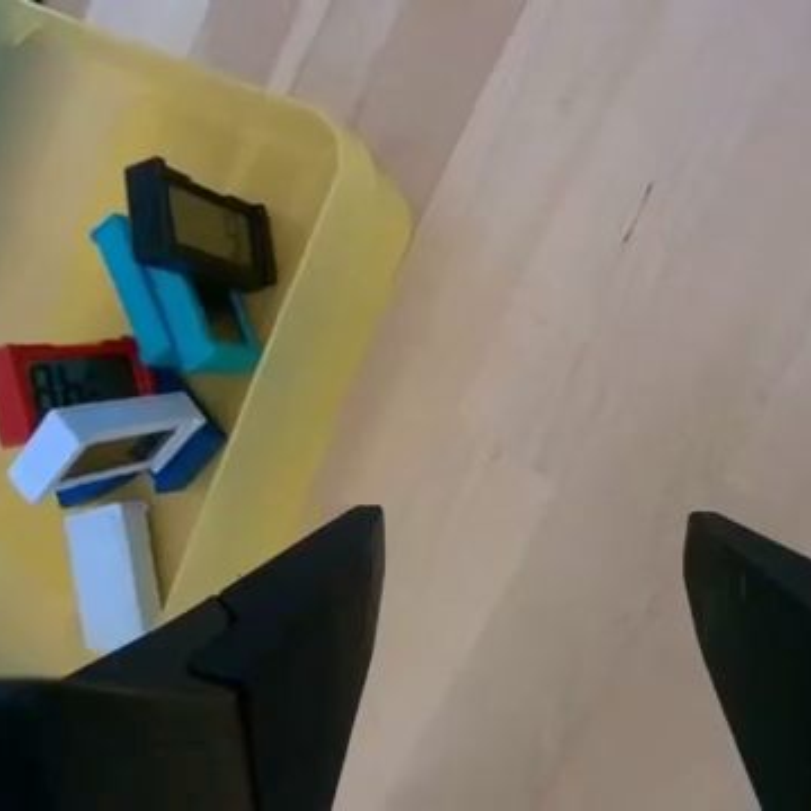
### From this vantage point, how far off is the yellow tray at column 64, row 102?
approx. 324 mm

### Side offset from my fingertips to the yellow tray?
191 mm left

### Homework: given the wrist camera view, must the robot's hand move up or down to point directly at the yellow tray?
up

